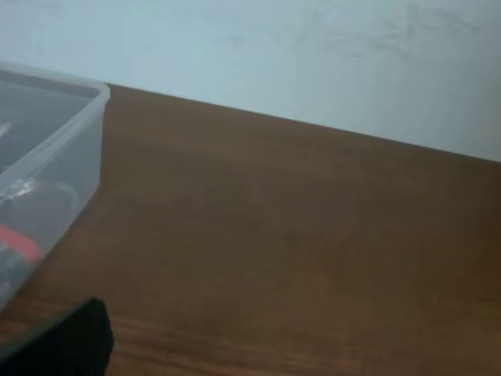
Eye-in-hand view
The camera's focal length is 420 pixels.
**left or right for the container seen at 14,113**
left

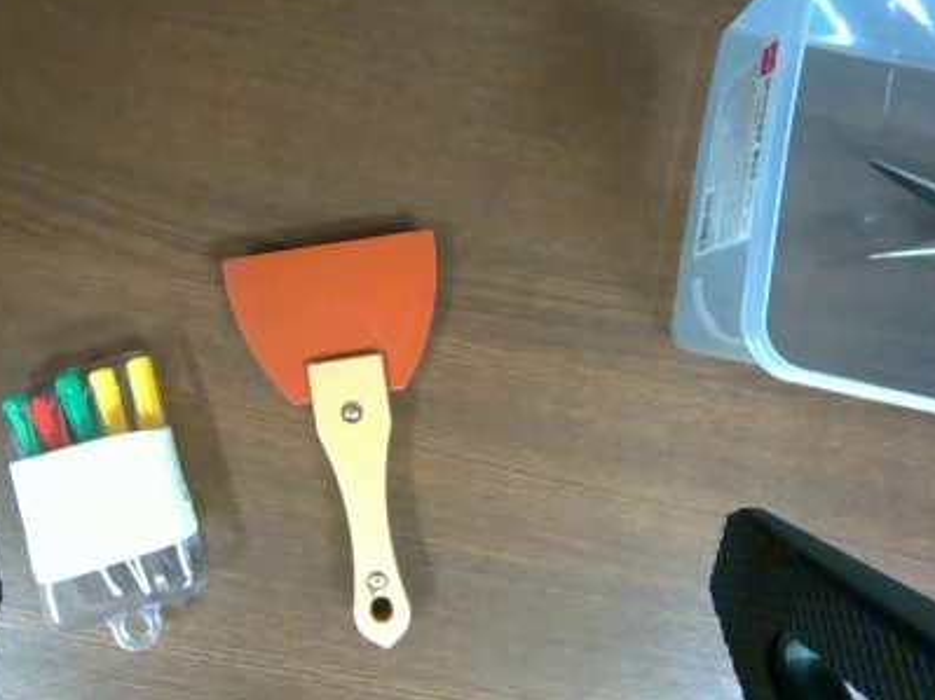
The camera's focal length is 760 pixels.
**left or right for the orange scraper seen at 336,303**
left

